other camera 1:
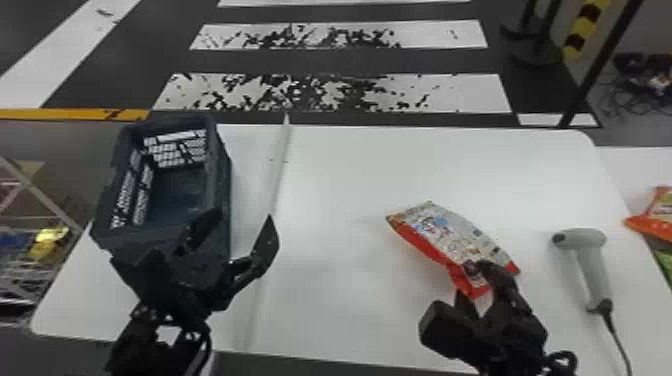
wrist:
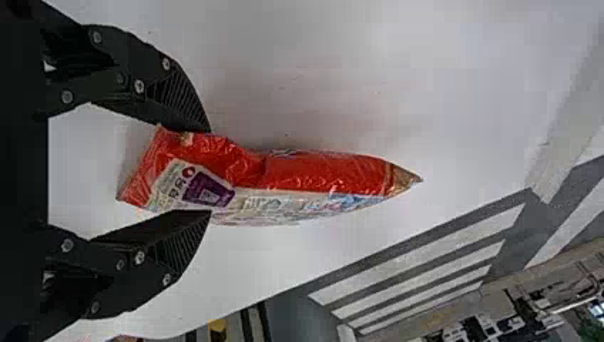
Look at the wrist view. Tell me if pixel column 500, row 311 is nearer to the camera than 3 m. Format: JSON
{"answer": false}
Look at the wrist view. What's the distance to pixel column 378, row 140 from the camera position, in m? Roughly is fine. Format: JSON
{"answer_m": 0.4}
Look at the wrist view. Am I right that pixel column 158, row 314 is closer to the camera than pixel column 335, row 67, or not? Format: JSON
{"answer": false}
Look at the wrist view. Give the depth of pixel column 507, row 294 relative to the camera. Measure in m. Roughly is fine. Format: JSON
{"answer_m": 5.5}
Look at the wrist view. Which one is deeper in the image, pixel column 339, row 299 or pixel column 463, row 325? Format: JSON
{"answer": "pixel column 463, row 325"}
